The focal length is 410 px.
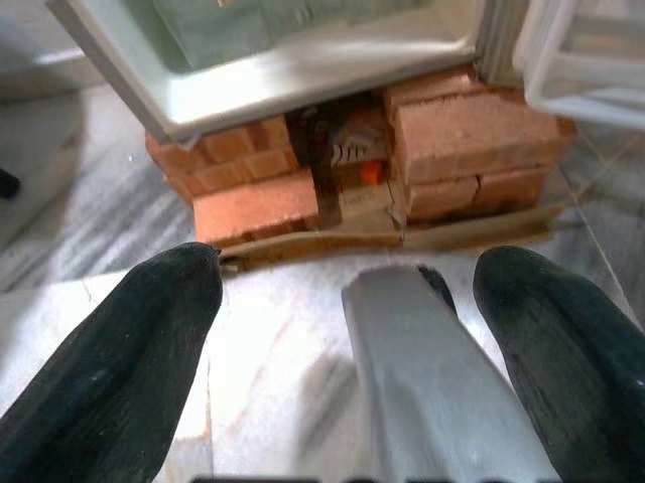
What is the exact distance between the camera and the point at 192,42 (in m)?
0.518

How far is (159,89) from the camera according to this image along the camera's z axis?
0.505m

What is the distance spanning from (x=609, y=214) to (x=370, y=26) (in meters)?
0.458

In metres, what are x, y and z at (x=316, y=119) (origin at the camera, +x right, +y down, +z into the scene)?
(-0.016, -0.224, 0.765)

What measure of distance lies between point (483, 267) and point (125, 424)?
0.078 meters

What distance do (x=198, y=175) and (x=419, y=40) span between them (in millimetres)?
367

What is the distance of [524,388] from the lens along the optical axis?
3.25 inches

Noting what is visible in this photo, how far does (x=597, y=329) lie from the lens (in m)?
0.062

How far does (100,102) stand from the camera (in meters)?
0.904

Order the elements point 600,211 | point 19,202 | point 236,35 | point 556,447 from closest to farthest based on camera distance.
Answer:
point 556,447, point 236,35, point 600,211, point 19,202

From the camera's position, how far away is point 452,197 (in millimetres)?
573

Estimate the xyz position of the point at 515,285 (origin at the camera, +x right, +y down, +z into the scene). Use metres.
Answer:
(0.038, 0.009, 0.082)

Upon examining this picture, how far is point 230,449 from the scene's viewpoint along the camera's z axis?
1.857ft

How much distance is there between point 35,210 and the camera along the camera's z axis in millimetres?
814

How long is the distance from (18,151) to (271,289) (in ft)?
2.204

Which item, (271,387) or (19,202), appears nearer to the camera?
(271,387)

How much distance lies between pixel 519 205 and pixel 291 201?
343 millimetres

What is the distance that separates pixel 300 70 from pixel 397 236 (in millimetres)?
268

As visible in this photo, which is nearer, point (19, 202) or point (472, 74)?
point (472, 74)

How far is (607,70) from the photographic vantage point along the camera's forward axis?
353mm

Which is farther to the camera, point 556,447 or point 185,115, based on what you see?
point 185,115

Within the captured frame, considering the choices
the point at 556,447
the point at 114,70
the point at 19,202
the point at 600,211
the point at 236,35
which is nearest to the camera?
the point at 556,447

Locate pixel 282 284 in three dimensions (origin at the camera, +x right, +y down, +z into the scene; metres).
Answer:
(-0.068, 0.071, 0.661)
